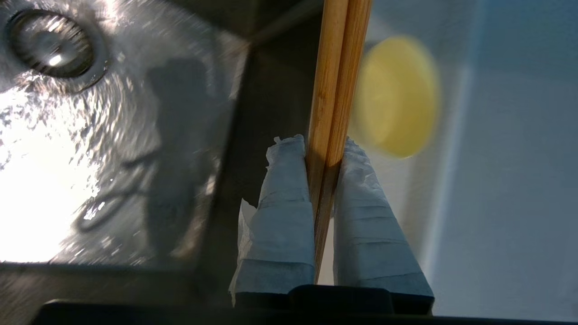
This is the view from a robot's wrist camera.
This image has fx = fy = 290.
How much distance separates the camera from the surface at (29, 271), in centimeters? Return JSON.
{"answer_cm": 35.8}
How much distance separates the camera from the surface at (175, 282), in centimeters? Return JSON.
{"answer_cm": 44.2}
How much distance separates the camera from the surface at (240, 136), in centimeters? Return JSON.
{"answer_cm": 44.4}
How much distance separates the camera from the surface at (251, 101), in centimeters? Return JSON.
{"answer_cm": 44.1}
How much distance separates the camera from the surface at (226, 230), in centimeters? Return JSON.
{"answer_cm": 42.5}
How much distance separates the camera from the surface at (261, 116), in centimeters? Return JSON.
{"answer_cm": 40.9}
